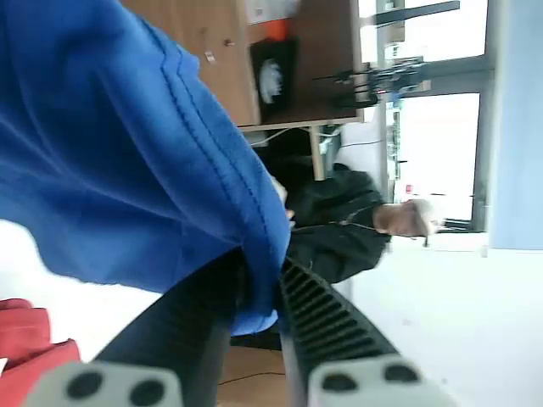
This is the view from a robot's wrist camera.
distance camera to the point at (499, 129) - 244 cm
the point at (207, 326) z-depth - 9 cm
the point at (515, 67) depth (from camera) - 231 cm
camera-nearest of the point at (438, 271) and the point at (230, 103) - the point at (230, 103)
distance camera to the point at (476, 135) - 251 cm
